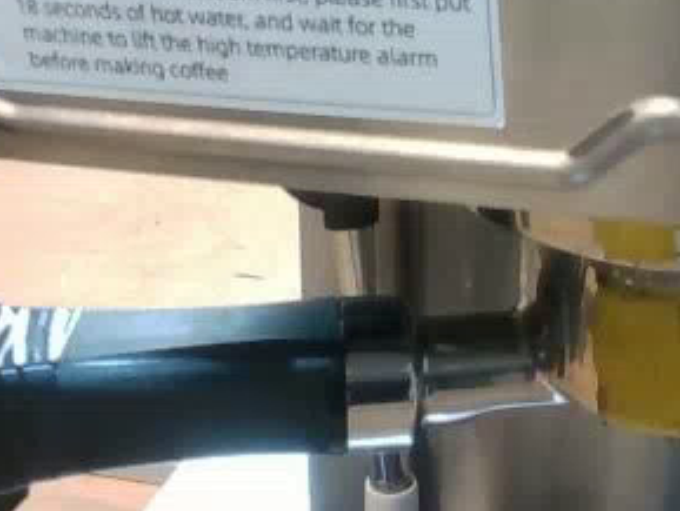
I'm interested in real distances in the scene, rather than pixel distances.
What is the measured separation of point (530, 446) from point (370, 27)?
181 mm

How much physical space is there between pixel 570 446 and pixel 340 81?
17.4 centimetres

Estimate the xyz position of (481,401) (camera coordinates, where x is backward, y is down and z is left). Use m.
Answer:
(-0.234, 0.024, -0.023)

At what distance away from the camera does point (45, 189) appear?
2.357 ft

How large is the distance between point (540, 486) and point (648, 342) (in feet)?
0.431

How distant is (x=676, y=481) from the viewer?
1.049 feet

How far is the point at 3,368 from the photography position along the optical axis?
22.5 centimetres

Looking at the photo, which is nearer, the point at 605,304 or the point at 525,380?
the point at 605,304

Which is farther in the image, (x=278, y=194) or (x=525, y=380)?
(x=278, y=194)

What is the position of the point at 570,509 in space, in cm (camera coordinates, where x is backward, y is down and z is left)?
(-33.4, 6.0, -5.4)

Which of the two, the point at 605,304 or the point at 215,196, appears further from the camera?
the point at 215,196

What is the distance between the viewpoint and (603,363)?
0.710 ft

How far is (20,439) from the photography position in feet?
0.743

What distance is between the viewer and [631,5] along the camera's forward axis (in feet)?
0.509

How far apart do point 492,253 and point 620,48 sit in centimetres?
15.1

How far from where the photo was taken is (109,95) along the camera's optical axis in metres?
0.187

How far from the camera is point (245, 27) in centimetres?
17.4

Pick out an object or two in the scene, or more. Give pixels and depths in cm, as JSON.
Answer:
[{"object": "handle", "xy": [123, 375], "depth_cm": 22.5}]
